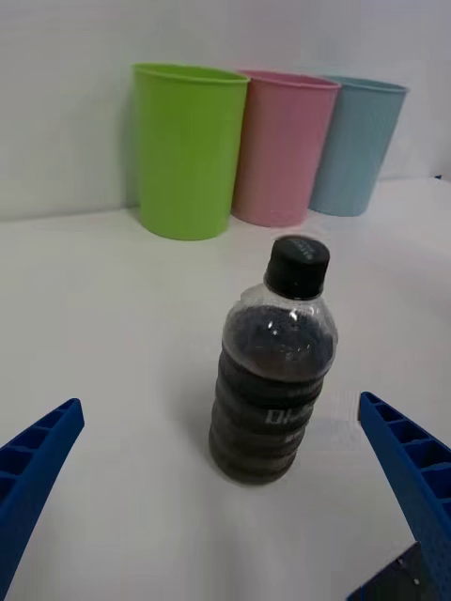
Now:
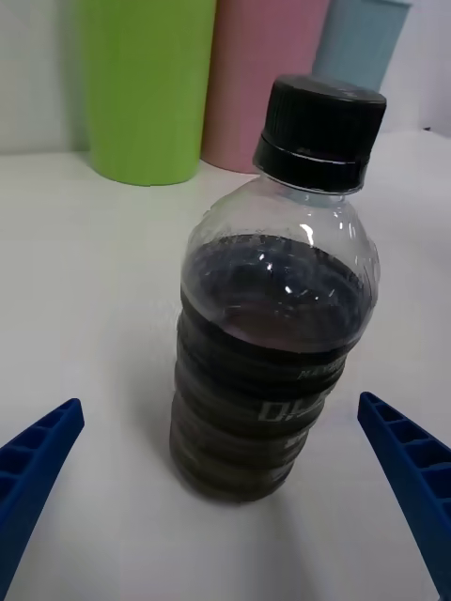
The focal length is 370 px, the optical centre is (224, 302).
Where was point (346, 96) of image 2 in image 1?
[307, 259]
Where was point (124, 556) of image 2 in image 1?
[179, 513]
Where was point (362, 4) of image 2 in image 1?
[366, 92]
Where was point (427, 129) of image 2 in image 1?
[438, 177]
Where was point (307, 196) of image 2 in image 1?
[291, 300]
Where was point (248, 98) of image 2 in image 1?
[271, 168]
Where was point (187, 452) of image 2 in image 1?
[221, 446]
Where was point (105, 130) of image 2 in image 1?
[156, 197]
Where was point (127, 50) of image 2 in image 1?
[176, 141]
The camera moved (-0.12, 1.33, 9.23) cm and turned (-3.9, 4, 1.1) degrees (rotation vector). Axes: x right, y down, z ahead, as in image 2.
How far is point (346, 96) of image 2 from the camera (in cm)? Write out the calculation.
In image 1: (307, 259)
Lens distortion: small
Corrected for the turn = (307, 259) rotated by (3.9, -4, -1.1) degrees = (280, 233)
Parallax in y = 233 - 96 = 137 px
Pixels from centre = 233 - 302 = -69 px
Depth = (focal length * move down - pixels from centre * move ahead) / parallax = (370 * 1.33 - (-69) * 9.23) / 137 = (492.1 - (-636.87)) / 137 = 1128.97 / 137 = 8.2 cm
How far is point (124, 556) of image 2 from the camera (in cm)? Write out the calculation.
In image 1: (179, 513)
Lens distortion: small
Corrected for the turn = (179, 513) rotated by (3.9, -4, -1.1) degrees = (158, 484)
Parallax in y = 484 - 556 = -72 px
Pixels from centre = 484 - 302 = 182 px
Depth = (focal length * move down - pixels from centre * move ahead) / parallax = (370 * 1.33 - 182 * 9.23) / (-72) = (492.1 - 1679.86) / (-72) = -1187.76 / (-72) = 16.5 cm
